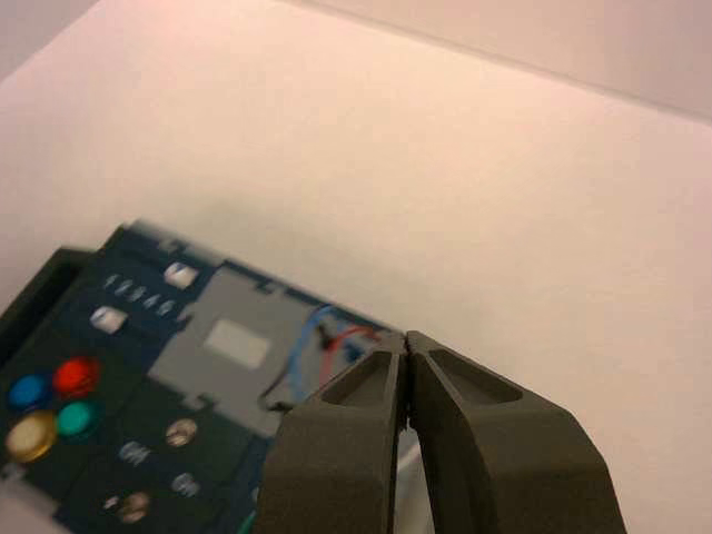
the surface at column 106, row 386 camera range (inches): 14.1
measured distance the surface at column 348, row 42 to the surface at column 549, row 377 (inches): 19.4
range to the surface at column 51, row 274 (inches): 16.1
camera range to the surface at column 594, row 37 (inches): 20.3
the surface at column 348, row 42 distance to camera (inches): 25.0
